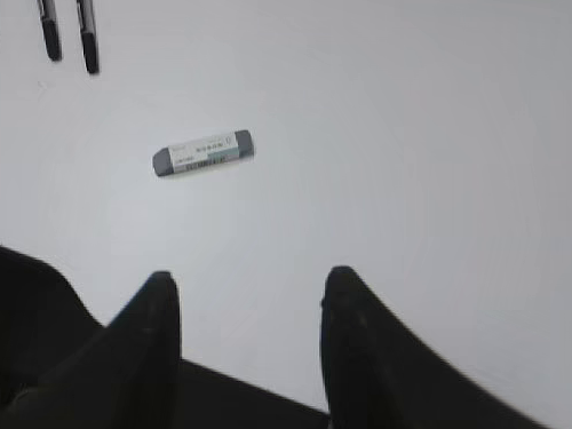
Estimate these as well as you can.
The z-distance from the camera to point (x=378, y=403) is 0.082 m.
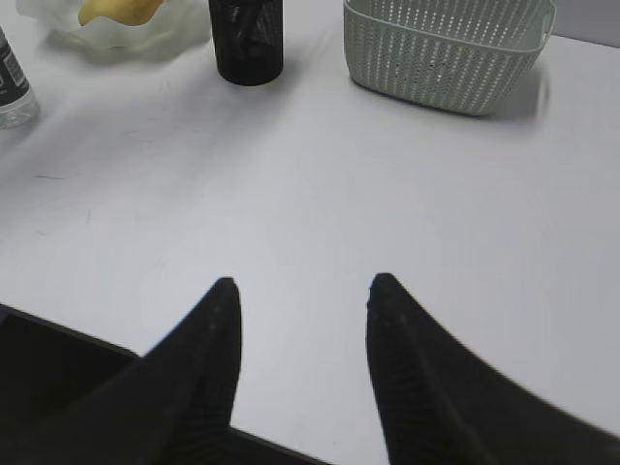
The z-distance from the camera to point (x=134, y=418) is 0.064 m.
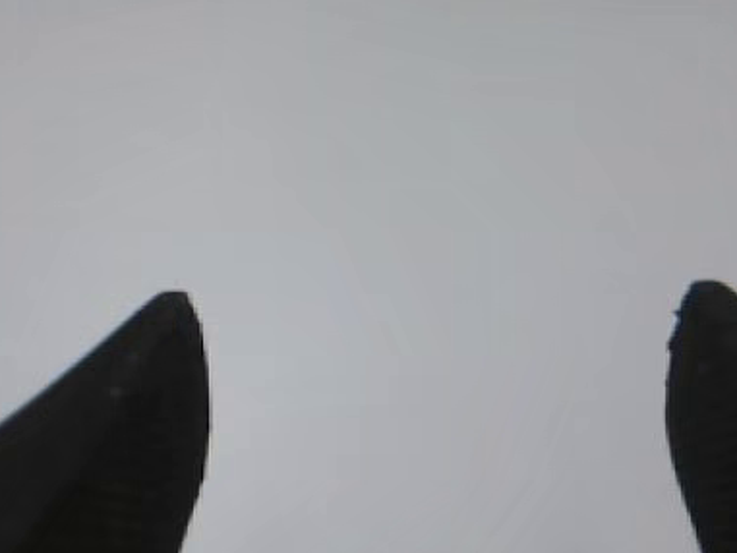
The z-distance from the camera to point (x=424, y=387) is 0.362 m.
